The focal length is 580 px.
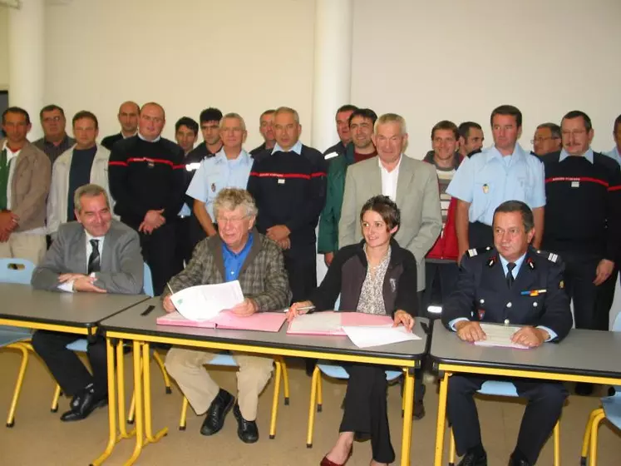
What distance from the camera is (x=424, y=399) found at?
376cm

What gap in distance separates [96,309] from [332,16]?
12.3 ft

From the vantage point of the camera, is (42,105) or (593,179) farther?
(42,105)

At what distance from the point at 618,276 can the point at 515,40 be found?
236 cm

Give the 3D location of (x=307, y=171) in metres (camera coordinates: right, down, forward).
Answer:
(-0.02, -0.43, 4.15)

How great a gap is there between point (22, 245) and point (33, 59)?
3022 millimetres

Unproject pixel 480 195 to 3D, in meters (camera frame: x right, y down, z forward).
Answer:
(1.10, -0.24, 3.76)

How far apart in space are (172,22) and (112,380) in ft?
15.4

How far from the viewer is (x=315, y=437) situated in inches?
127

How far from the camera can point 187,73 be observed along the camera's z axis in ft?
21.0

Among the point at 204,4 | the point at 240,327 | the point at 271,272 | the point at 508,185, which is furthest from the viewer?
the point at 204,4

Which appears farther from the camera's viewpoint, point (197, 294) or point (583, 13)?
point (583, 13)

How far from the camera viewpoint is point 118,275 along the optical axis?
323 centimetres

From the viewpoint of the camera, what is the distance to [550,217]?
152 inches

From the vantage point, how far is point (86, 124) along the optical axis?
4.66 meters

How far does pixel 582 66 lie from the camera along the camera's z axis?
17.6 feet

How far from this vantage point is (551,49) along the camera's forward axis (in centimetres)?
541

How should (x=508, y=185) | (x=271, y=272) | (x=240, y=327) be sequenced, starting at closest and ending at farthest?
(x=240, y=327) < (x=271, y=272) < (x=508, y=185)

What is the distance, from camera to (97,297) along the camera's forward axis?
10.2ft

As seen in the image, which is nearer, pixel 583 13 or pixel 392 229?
pixel 392 229

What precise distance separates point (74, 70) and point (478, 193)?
5139 mm

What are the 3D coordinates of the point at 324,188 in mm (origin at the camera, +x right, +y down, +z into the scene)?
(101, -317, 4152)

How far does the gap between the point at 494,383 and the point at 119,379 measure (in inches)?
71.0
